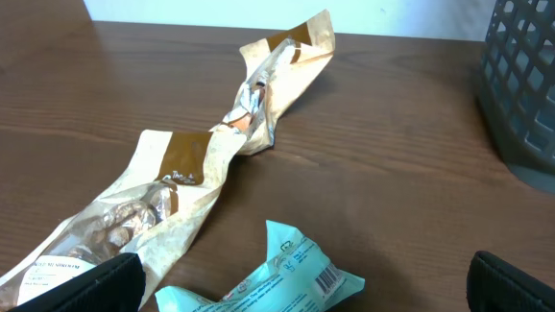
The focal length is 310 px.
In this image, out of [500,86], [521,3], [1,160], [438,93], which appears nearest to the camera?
[521,3]

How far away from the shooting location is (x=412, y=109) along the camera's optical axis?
391 mm

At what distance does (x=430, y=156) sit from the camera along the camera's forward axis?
1.074 feet

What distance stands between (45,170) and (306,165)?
0.906 feet

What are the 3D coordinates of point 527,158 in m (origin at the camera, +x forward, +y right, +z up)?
(0.276, 0.231, -0.003)

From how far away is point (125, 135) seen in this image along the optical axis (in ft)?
1.227

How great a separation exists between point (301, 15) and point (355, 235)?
45.6 cm

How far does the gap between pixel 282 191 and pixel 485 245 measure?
17.9 cm

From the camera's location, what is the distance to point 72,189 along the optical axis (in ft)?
1.032

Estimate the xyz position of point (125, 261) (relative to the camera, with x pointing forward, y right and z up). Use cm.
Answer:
(7.9, -3.8, -2.7)

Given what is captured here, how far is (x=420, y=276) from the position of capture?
231 mm

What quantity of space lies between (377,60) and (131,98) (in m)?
0.374

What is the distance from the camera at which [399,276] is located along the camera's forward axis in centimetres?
23.3

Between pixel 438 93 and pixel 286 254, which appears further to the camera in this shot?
pixel 438 93

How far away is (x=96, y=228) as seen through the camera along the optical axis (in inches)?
9.09

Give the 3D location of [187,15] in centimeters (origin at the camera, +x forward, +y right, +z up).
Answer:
(62.2, -17.6, 27.5)

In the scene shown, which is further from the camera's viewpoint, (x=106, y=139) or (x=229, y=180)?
(x=106, y=139)

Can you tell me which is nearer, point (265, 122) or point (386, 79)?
point (265, 122)

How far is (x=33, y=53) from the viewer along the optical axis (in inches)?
21.88

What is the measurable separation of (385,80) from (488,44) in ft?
0.436

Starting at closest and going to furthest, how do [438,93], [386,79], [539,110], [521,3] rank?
[539,110] → [521,3] → [438,93] → [386,79]

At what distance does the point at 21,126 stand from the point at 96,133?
104 mm

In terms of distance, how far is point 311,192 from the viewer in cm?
29.7
